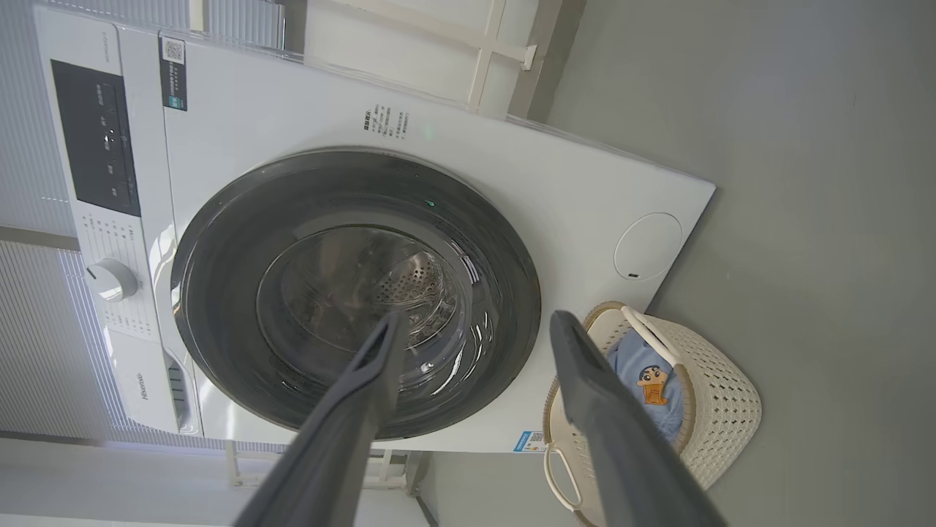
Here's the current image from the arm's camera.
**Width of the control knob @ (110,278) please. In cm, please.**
I'd estimate 5.4 centimetres.

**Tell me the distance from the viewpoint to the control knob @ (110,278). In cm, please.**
41.9 centimetres or so.

